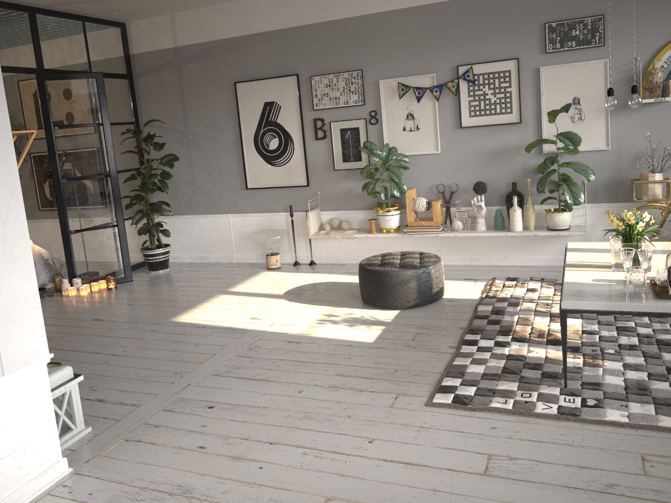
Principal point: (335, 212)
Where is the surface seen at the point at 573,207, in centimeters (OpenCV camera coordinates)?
(225, -4, 547)

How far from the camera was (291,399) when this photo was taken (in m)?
3.32

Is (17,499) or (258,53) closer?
(17,499)

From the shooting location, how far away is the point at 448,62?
18.7ft

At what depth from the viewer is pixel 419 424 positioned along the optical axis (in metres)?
2.92

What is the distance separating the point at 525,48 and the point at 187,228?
442cm

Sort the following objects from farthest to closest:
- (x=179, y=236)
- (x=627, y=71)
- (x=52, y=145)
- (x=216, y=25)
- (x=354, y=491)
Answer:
(x=179, y=236), (x=216, y=25), (x=52, y=145), (x=627, y=71), (x=354, y=491)

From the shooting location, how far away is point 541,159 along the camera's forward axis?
5523 mm

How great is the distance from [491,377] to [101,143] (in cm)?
479

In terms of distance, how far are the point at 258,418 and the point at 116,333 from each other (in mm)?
2134

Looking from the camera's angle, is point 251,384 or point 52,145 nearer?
point 251,384

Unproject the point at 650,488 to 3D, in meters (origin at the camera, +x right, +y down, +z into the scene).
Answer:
(1.24, 1.09, 2.28)

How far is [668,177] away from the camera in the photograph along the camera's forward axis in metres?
5.03

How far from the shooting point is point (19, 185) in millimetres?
2566

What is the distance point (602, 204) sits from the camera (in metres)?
5.36

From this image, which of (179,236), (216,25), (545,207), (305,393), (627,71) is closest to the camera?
(305,393)

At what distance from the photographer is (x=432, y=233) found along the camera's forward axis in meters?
5.73

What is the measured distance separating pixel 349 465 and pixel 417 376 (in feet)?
3.12

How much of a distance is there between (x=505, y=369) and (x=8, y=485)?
2.59 meters

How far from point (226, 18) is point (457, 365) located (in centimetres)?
479

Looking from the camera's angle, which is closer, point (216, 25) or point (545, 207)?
point (545, 207)

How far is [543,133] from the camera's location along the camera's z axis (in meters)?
5.45

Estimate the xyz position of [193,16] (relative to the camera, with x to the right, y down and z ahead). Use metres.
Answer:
(-1.64, -2.26, 6.72)
